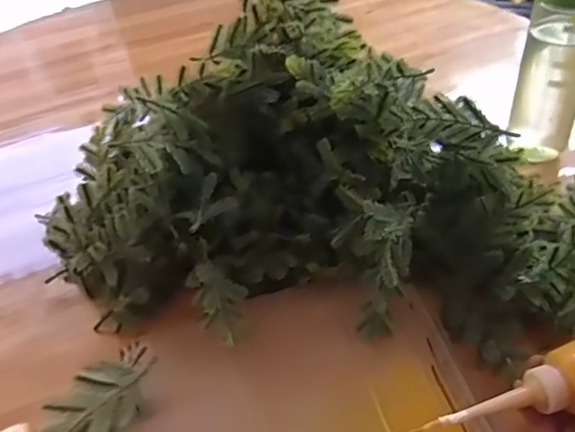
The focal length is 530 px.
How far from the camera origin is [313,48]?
49.5cm

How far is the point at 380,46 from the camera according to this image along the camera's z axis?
841 mm

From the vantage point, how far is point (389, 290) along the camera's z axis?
1.393 feet

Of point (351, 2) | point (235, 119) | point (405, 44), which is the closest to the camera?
point (235, 119)

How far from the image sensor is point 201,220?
0.46 m

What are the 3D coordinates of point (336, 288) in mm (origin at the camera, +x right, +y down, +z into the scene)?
(44, 64, 461)

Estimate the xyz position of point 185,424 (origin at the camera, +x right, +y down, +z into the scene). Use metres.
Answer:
(-0.078, 0.160, 0.404)

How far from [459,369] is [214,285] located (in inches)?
8.44

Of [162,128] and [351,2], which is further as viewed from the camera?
[351,2]

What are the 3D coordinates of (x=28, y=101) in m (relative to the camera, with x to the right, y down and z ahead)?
(-0.366, -0.161, 0.782)

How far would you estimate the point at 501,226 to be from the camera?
0.44 meters

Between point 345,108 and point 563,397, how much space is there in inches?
10.89

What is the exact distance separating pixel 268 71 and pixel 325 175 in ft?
0.37

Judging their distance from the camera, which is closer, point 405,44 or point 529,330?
point 529,330

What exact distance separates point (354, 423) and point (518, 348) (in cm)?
15.3

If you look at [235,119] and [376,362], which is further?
[235,119]

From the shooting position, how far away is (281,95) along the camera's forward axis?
1.602 ft

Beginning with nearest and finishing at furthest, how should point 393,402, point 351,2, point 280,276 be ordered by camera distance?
point 393,402, point 280,276, point 351,2

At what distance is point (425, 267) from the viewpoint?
469 millimetres

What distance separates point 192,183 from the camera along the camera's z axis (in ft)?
1.57

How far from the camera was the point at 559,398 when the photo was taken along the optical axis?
32.5 cm

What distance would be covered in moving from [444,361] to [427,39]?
564mm

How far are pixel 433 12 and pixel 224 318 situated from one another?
676 millimetres
